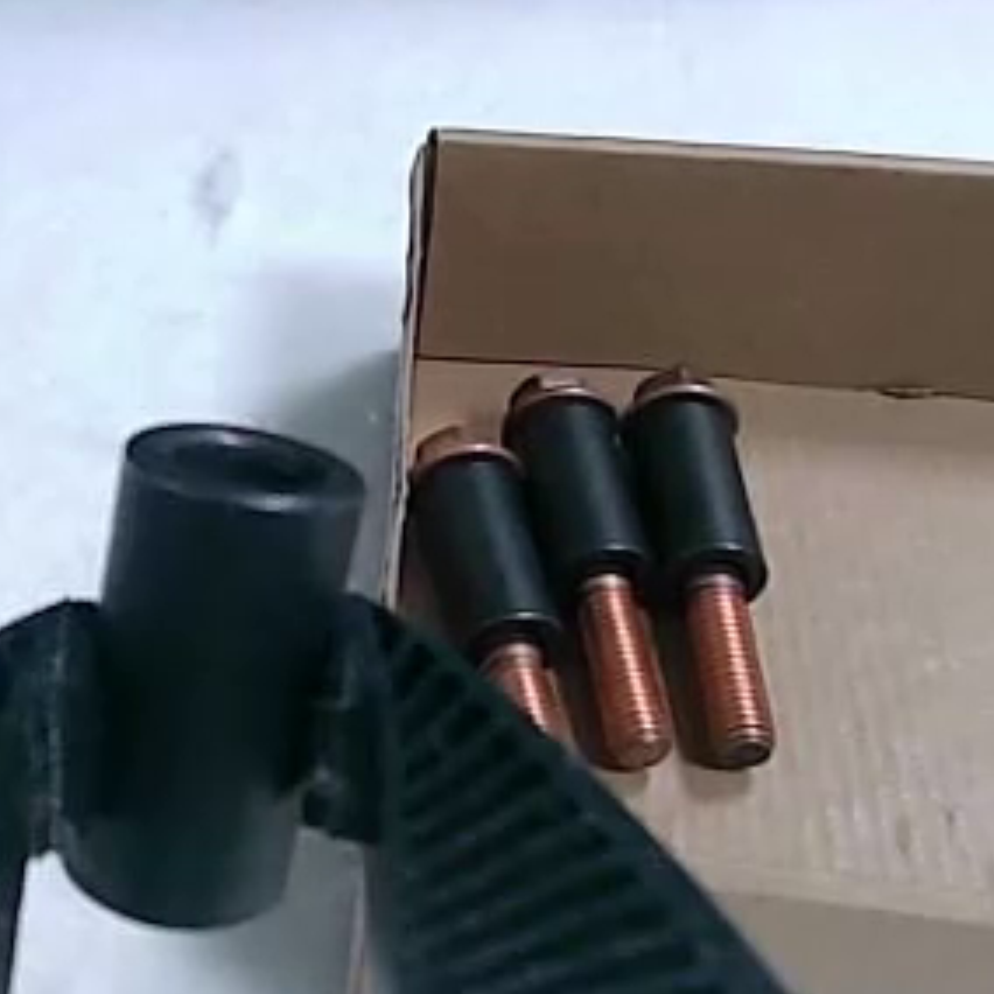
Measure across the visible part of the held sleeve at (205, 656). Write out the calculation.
Physical size ~ 4.2 cm
Endpoints: (163, 927), (241, 429)
Size in the image = sqrt((241 - 163)**2 + (927 - 429)**2) = 504 px
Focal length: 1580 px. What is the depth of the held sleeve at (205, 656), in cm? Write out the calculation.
Distance from the camera = focal length * physical size / size in the image = 1580 * 4.2 / 504 = 13.2 cm
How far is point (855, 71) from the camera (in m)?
0.39
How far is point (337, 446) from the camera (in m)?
0.29
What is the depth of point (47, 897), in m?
0.22
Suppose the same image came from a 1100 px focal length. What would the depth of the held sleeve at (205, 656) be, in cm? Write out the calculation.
Distance from the camera = focal length * physical size / size in the image = 1100 * 4.2 / 504 = 9.2 cm
